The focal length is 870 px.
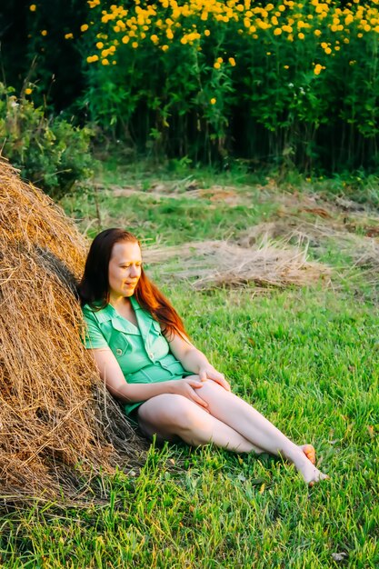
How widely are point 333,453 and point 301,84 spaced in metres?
6.02

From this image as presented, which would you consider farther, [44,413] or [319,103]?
[319,103]

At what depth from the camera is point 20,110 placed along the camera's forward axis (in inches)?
272

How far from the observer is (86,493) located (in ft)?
11.7

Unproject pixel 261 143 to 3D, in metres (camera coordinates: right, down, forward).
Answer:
(0.82, -1.62, 9.96)

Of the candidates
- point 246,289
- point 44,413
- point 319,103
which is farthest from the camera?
point 319,103

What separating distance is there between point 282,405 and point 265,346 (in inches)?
35.7

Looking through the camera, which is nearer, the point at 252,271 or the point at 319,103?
the point at 252,271

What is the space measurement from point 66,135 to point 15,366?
12.8 ft

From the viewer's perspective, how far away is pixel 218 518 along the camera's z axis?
3.37 metres

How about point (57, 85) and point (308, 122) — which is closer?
point (308, 122)

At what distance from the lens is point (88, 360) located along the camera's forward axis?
399 centimetres

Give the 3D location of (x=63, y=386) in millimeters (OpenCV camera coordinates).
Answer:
(-545, 441, 3744)

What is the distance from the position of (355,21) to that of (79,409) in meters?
7.06

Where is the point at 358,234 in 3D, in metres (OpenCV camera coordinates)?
(1.50, -0.45, 7.69)

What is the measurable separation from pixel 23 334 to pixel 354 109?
6.51 meters

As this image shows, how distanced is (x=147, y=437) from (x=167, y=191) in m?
5.29

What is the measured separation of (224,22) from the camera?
9.62m

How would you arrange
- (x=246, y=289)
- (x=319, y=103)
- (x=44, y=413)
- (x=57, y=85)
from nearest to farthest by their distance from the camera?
(x=44, y=413), (x=246, y=289), (x=319, y=103), (x=57, y=85)

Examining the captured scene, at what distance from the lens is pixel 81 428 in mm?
3748

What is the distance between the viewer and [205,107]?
31.1 feet

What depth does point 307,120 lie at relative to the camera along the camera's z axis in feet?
30.4

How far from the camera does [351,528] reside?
10.8 feet
